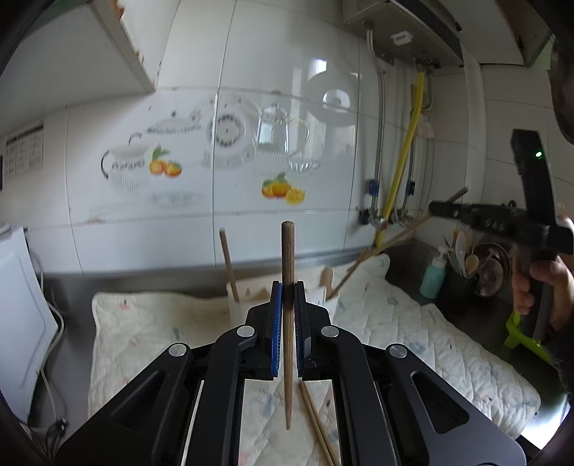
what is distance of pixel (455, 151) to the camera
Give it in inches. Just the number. 20.2
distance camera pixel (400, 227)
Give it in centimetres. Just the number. 66.3
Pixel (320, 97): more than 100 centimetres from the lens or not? No
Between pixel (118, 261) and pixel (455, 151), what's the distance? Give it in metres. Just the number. 0.949
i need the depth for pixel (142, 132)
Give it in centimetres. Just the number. 31.2
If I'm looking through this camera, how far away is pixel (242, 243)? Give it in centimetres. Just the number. 46.8
